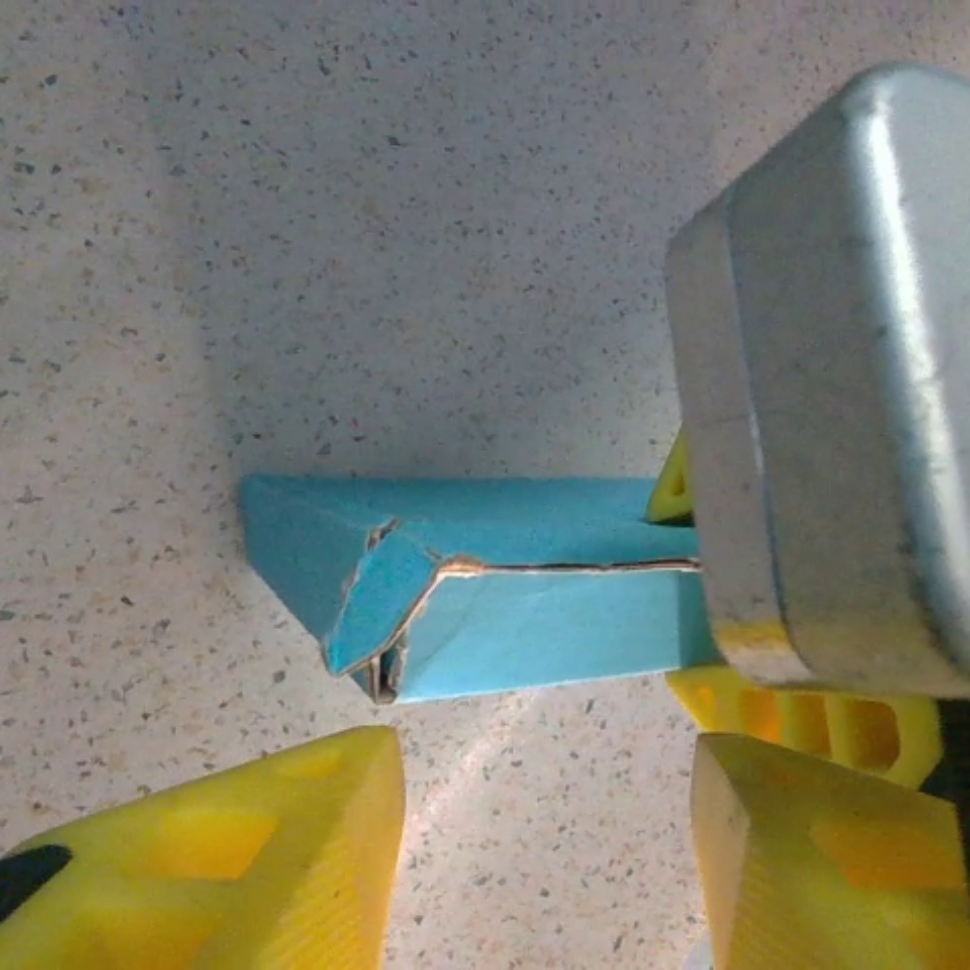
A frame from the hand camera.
How far apart are the jaw tips and the box at pixel x=536, y=587?
Answer:
4.0 centimetres
